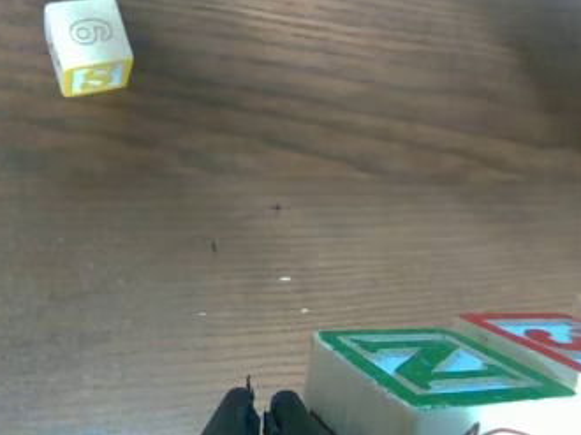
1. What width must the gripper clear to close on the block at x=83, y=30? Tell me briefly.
Around 3.2 centimeters across.
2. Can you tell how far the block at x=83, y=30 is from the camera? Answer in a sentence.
It's about 24.1 centimeters away.
